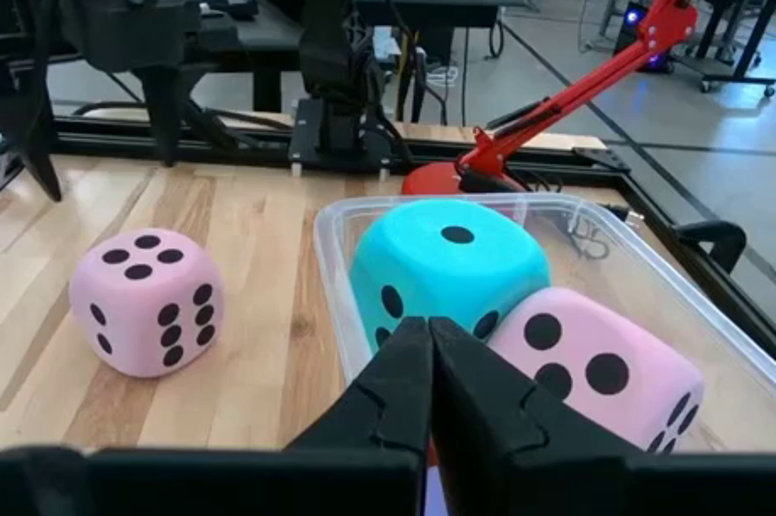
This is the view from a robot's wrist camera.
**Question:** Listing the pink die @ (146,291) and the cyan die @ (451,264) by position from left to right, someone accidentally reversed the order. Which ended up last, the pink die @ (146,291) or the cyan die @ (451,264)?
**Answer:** The pink die.

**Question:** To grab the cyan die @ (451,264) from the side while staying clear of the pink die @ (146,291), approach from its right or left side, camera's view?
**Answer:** Right.

